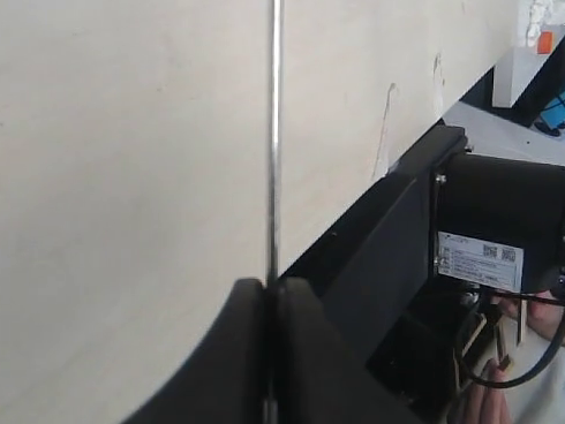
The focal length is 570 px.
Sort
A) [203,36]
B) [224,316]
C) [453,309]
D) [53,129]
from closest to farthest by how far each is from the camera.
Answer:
[224,316]
[53,129]
[203,36]
[453,309]

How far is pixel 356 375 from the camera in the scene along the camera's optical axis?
0.272ft

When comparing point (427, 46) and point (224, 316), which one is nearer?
point (224, 316)

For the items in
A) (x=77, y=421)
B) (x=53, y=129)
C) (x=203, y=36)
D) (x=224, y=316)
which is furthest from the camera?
(x=203, y=36)

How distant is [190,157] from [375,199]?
200 mm

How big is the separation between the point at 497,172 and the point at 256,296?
0.357m

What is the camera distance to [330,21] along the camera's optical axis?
0.977 feet

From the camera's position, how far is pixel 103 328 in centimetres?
19.1

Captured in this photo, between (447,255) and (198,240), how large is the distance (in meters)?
0.272

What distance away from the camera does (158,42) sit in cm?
19.1

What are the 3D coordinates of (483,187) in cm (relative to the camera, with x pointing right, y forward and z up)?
(14.6, 41.8, 1.8)

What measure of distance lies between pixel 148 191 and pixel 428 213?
0.277 m

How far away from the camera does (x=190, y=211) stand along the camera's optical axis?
22.0 centimetres

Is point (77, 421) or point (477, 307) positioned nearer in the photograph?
point (77, 421)

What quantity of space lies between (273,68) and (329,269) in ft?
0.482

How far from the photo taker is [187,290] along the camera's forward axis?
227 mm

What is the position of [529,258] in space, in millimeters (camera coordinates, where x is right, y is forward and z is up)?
(174, 412, -32)

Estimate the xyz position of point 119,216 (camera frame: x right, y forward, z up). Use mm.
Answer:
(-54, 189, -1)

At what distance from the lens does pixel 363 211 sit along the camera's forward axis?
0.385 metres

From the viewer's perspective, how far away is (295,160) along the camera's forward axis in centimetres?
28.8

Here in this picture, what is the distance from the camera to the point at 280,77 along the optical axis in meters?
0.263

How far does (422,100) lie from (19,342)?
14.40 inches
